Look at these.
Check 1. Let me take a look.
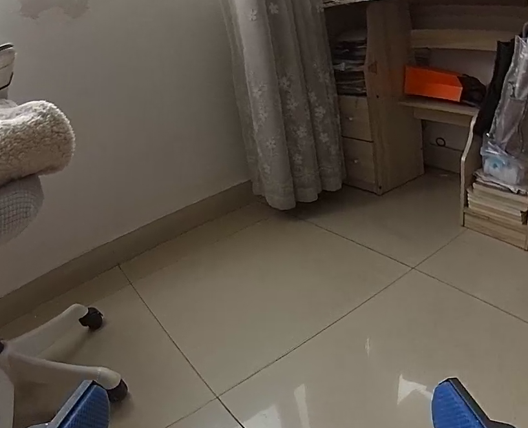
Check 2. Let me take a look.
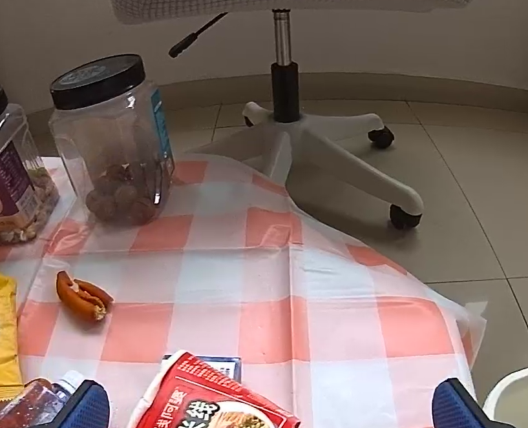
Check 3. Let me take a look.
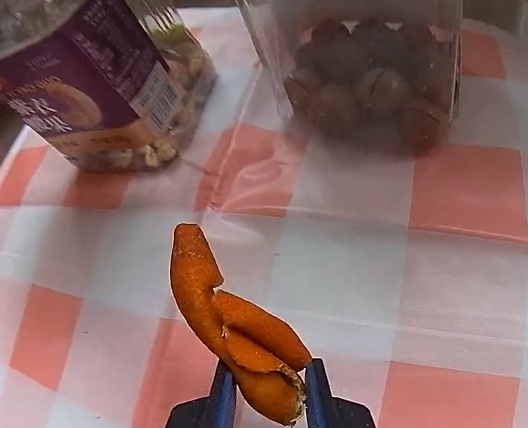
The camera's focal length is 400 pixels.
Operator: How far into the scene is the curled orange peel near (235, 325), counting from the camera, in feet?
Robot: 0.4 feet
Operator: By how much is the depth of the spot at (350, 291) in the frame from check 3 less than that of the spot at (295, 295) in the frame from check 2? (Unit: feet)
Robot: 0.5 feet
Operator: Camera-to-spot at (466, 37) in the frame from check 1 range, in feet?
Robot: 3.7 feet
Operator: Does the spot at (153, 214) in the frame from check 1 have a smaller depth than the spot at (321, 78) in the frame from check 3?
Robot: no
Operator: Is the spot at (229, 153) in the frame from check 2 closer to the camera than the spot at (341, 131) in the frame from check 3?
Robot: no
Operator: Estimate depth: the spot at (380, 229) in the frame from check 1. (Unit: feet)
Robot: 3.9 feet
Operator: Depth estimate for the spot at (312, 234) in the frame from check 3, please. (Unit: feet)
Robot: 0.6 feet
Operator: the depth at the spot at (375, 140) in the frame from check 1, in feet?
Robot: 4.4 feet
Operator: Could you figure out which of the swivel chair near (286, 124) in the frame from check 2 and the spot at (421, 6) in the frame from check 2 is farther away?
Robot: the swivel chair near (286, 124) in the frame from check 2
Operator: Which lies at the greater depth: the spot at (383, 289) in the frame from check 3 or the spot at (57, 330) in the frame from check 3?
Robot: the spot at (57, 330) in the frame from check 3
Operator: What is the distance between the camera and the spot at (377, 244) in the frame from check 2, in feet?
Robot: 2.4 feet
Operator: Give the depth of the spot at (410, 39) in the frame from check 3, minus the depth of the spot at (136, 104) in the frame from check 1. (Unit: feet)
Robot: -3.6 feet
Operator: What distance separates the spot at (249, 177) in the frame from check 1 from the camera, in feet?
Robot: 5.0 feet
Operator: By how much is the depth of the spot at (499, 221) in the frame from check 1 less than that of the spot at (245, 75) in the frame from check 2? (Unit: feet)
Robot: 0.6 feet
